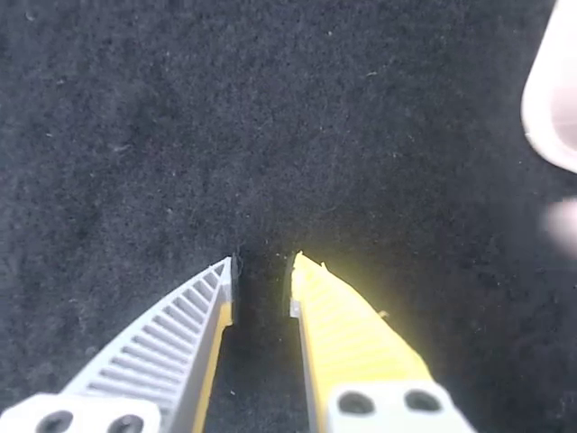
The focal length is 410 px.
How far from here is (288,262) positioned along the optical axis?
0.125 metres

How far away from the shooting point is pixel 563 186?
132 mm

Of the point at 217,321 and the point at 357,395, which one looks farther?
the point at 217,321

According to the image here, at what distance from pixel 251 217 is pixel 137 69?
54mm

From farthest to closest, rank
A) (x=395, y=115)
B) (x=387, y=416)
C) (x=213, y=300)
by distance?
(x=395, y=115) > (x=213, y=300) > (x=387, y=416)

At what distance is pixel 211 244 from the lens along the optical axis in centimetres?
12.3

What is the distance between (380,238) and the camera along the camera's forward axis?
0.128 meters

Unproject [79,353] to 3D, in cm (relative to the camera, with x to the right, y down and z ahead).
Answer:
(-5.8, 4.1, 12.0)

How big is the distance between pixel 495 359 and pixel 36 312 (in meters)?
0.141

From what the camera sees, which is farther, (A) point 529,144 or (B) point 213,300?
(A) point 529,144

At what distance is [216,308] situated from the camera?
0.105 metres

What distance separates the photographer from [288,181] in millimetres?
124

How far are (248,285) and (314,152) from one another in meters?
0.045

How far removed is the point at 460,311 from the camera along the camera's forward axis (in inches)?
5.15

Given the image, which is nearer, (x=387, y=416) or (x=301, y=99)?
(x=387, y=416)

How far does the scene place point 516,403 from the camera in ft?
0.440

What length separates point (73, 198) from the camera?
0.388ft

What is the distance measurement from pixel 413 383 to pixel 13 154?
4.62 inches

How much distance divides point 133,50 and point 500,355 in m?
0.147

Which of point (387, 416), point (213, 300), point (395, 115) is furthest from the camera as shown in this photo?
point (395, 115)

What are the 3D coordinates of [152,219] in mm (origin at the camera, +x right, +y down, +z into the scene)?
(-37, 2, 121)

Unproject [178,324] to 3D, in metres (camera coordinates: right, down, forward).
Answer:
(-0.023, 0.026, 0.096)

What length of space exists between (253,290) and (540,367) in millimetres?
98
